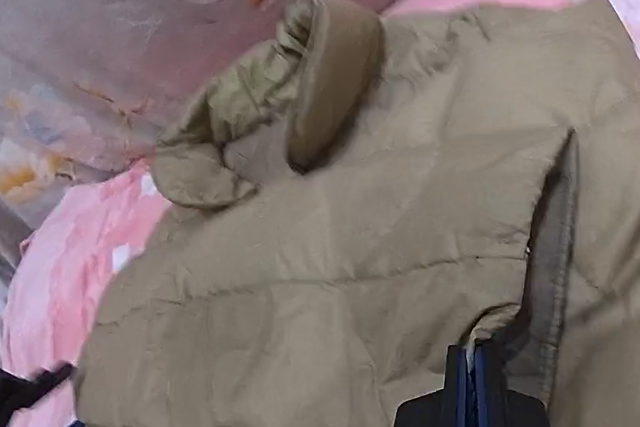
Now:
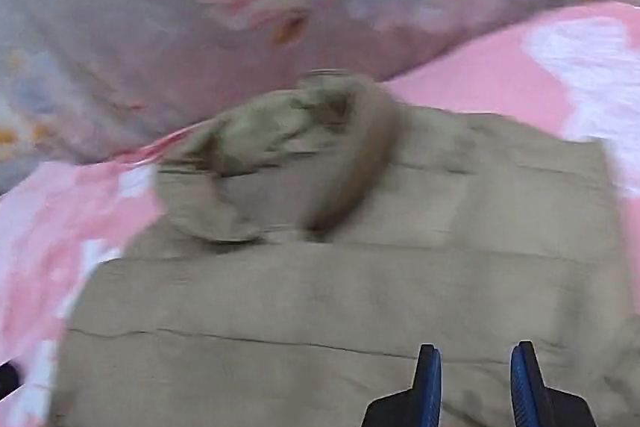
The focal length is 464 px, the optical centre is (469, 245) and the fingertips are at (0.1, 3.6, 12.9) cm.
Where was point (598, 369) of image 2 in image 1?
[638, 248]
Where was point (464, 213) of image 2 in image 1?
[455, 105]
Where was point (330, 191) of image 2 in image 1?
[296, 117]
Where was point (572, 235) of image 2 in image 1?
[580, 96]
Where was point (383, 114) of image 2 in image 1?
[346, 26]
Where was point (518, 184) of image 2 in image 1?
[510, 60]
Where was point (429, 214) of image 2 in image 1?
[418, 117]
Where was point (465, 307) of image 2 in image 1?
[464, 202]
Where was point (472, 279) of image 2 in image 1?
[469, 170]
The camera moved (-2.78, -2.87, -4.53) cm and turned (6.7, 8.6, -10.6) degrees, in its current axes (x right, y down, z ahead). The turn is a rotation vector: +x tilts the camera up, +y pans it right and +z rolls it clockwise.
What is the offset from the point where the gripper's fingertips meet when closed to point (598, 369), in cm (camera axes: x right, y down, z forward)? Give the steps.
In image 1: (638, 248)
Lens distortion: too large to triangulate
Depth ≈ 19.2 cm
Right of the camera ≈ 5.6 cm
Down from the camera ≈ 5.4 cm
From the fingertips = (right, down, depth) − fingertips = (5.6, 5.4, 19.2) − (0.1, 3.6, 12.9) = (5.5, 1.8, 6.3) cm
Between the fingers? no
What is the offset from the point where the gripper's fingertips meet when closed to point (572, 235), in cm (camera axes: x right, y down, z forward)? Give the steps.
In image 1: (580, 96)
Lens distortion: too large to triangulate
Depth ≈ 23.9 cm
Right of the camera = (x − centre x) × depth / focal length = (572 − 469) × 23.9 / 464 = 5.3 cm
Down from the camera = (y − centre y) × depth / focal length = (235 − 245) × 23.9 / 464 = -0.5 cm
From the fingertips = (right, down, depth) − fingertips = (5.3, -0.5, 23.9) − (0.1, 3.6, 12.9) = (5.2, -4.1, 11.0) cm
Between the fingers? no
